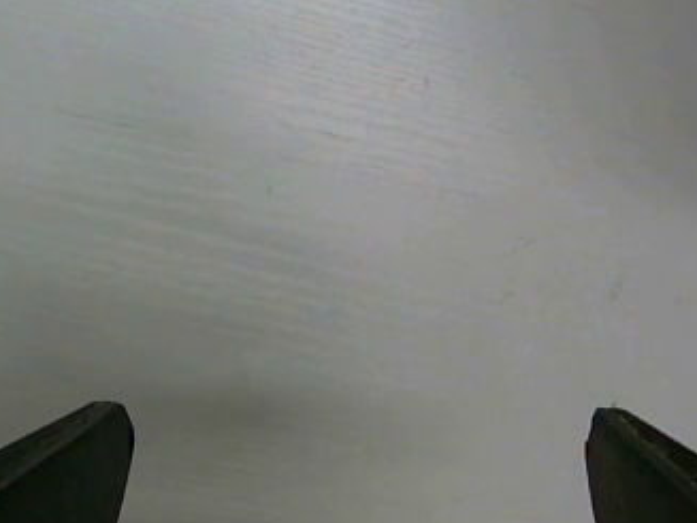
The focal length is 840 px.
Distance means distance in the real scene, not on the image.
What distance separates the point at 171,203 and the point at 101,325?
41mm

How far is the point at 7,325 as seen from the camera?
24.1 cm

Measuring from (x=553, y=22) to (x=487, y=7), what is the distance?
0.022 meters

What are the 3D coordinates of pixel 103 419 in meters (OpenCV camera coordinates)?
(-0.041, 0.027, 0.140)

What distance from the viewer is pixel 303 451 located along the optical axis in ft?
0.876

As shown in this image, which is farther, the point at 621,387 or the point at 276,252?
the point at 621,387

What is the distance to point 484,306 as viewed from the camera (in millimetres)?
271

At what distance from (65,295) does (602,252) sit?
16.9 cm

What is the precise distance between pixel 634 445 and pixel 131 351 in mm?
168

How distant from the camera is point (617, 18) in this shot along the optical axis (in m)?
0.262

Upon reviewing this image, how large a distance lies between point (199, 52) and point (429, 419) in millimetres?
134

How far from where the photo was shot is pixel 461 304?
26.9 centimetres

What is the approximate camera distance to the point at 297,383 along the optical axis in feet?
0.861

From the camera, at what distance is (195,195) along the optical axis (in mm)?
245

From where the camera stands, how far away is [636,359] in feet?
0.941

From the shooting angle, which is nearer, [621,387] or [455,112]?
[455,112]

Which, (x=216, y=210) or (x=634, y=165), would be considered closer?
(x=216, y=210)

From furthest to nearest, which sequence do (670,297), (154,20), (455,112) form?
(670,297) → (455,112) → (154,20)

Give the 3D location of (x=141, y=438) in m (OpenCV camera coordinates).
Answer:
(-0.063, 0.054, 0.255)

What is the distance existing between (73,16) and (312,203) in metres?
0.082

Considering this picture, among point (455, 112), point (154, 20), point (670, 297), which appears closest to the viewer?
point (154, 20)

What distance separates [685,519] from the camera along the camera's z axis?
0.098 metres

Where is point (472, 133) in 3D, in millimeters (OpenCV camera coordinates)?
(38, -39, 259)
